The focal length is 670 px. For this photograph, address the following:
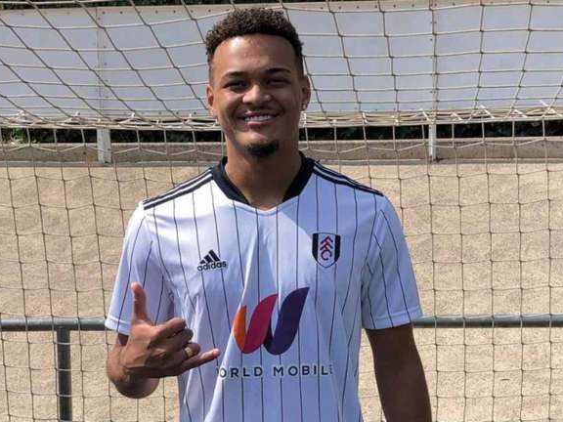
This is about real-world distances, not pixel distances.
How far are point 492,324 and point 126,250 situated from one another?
1.75 metres

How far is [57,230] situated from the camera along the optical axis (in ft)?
21.8

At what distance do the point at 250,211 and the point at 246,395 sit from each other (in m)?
0.37

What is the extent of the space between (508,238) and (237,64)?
526cm

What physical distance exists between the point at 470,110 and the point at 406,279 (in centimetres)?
219

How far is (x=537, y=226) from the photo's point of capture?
6426mm

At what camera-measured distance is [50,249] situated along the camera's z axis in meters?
6.31

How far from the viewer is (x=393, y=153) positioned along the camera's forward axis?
702 centimetres

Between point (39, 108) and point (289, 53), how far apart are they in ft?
11.0

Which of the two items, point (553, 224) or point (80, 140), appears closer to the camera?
point (553, 224)

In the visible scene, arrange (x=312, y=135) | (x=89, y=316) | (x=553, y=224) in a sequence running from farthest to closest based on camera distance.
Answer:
(x=312, y=135)
(x=553, y=224)
(x=89, y=316)

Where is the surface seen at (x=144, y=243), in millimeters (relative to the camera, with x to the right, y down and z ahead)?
(-289, 69, 1408)

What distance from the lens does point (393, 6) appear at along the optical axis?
5.82 meters

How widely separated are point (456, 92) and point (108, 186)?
144 inches

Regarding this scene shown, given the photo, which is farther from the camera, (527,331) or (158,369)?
(527,331)

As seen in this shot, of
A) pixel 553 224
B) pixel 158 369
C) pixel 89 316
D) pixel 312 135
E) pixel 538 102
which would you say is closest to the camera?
pixel 158 369

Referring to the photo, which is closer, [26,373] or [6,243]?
[26,373]

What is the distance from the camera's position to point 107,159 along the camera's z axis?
691 cm

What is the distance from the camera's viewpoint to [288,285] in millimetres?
1356

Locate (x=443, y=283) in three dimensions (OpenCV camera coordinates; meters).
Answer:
(1.30, 0.59, 5.52)

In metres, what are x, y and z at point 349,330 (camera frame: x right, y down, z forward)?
(0.14, 0.25, 1.41)

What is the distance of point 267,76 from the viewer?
4.44 feet

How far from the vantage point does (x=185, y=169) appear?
7556mm
